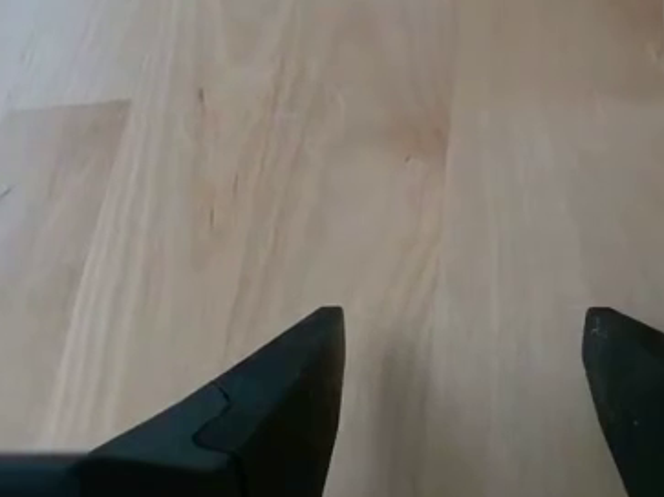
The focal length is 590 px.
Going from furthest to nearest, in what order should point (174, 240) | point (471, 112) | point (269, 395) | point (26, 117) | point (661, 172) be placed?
point (26, 117), point (174, 240), point (471, 112), point (661, 172), point (269, 395)

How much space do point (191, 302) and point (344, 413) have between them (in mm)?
46

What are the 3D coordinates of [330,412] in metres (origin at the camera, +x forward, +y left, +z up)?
(0.096, 0.000, -0.026)

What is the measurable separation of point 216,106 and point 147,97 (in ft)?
0.078

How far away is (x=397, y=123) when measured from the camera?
0.136m

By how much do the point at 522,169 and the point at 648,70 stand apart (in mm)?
34

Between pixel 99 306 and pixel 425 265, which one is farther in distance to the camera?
pixel 99 306

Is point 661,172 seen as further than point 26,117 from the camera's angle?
No

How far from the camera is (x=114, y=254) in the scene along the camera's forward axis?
0.155 metres

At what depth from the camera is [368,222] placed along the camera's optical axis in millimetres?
131

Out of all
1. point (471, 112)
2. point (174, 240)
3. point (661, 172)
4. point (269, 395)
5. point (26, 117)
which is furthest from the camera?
point (26, 117)

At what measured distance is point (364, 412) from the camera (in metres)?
0.117

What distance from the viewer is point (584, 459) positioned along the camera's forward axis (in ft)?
0.326

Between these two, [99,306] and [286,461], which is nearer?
[286,461]

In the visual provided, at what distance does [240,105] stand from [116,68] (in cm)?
4.7

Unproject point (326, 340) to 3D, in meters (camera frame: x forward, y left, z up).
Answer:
(0.093, 0.001, -0.014)

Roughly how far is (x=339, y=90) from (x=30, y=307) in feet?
0.314

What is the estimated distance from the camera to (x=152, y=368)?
14.0 cm

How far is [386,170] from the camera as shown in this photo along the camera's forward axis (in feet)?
0.436

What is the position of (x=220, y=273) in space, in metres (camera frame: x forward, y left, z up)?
(0.141, 0.025, -0.006)

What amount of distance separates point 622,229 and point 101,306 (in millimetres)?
121

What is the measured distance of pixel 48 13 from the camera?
7.84 inches

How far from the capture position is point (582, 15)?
126 mm
